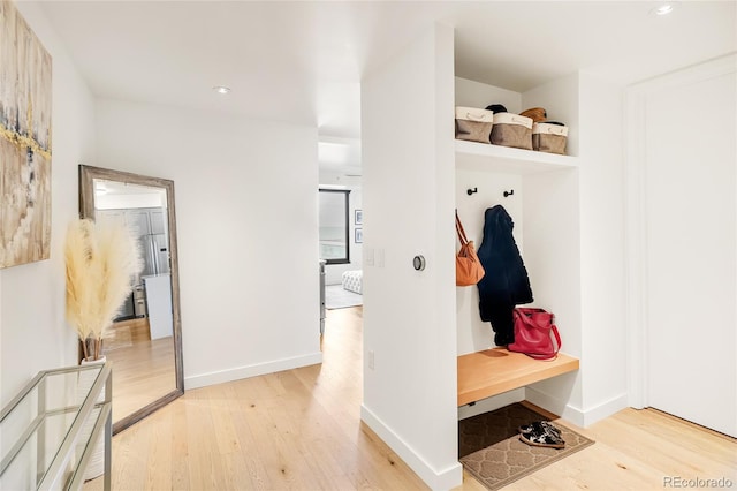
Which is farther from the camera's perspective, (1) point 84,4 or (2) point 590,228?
(2) point 590,228

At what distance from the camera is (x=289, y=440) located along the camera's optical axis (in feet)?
7.54

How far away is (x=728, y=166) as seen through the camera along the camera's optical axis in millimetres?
2240

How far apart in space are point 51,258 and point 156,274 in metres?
1.07

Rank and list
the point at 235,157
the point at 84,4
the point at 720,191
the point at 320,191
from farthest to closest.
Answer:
1. the point at 320,191
2. the point at 235,157
3. the point at 720,191
4. the point at 84,4

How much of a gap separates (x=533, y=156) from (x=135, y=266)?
8.25 ft

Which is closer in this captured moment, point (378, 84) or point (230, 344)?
point (378, 84)

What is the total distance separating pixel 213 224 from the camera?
314cm

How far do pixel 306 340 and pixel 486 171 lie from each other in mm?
2311

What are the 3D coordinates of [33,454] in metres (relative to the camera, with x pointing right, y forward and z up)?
(-1.16, 1.26, -0.73)

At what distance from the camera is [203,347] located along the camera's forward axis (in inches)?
123

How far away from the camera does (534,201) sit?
2656 mm

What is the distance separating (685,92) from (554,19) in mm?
1333

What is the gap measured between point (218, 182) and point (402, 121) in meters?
1.85

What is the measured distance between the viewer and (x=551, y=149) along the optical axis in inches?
91.5

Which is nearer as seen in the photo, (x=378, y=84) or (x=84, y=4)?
(x=84, y=4)

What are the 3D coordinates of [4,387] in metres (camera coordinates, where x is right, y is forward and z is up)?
(-1.21, 1.20, -0.47)

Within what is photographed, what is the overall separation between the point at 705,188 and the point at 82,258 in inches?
146

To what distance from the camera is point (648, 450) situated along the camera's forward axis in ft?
7.04

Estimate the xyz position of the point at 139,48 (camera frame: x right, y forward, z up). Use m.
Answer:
(-1.27, 2.01, 1.09)

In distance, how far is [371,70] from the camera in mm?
2303

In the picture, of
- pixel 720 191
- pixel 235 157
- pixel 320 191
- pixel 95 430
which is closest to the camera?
pixel 95 430

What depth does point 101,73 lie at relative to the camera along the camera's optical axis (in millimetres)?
2291
